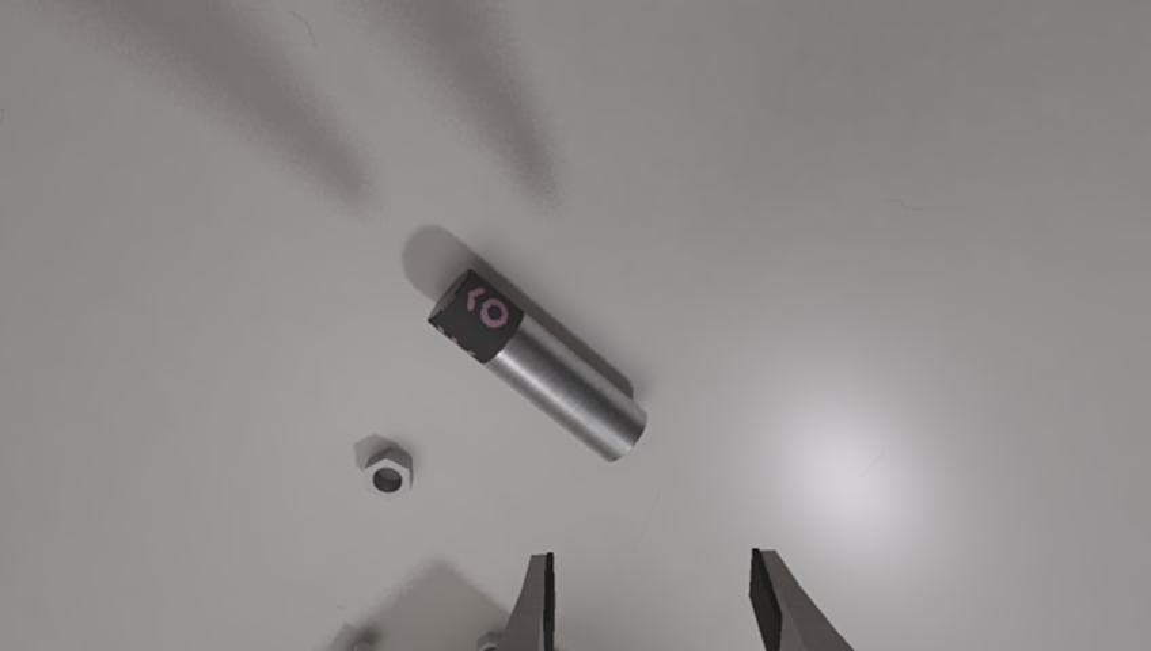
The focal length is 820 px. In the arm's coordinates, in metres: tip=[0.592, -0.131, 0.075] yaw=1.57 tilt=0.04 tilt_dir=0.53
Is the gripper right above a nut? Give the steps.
Nut: pixel (384, 484)
Where the gripper would land: (626, 419)
Offset right in the picture ≈ -0.071 m
Offset up in the picture ≈ -0.027 m
Picture right, in the arm's axes = (cos(yaw), sin(yaw)) = (cos(1.57), sin(1.57)) = (0.001, 1.000)
Picture up, in the arm's axes = (-sin(yaw), cos(yaw)) = (-1.000, 0.001)
Move = offset right * picture right + offset up * picture up = -0.071 * (0.001, 1.000) + (-0.027) * (-1.000, 0.001) = (0.027, -0.071) m
Goal = tip + move = (0.592, -0.131) + (0.027, -0.071) = (0.619, -0.202) m
Distance to move = sqrt(0.027^2 + (-0.071)^2) = 0.076 m
Lined up (within 0.02 m)? 0.076 >= 0.02, so no
